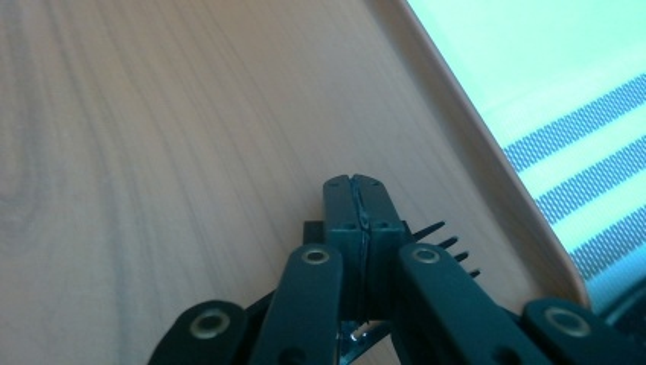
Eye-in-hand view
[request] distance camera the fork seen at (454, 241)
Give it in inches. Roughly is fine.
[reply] 5 inches.
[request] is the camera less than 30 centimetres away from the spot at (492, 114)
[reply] Yes.
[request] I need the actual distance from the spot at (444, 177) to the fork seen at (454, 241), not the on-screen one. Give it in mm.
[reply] 24 millimetres.
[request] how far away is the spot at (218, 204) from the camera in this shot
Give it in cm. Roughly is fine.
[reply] 11 centimetres.
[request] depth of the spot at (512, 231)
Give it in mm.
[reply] 119 millimetres.
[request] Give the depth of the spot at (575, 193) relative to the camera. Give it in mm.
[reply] 131 millimetres.
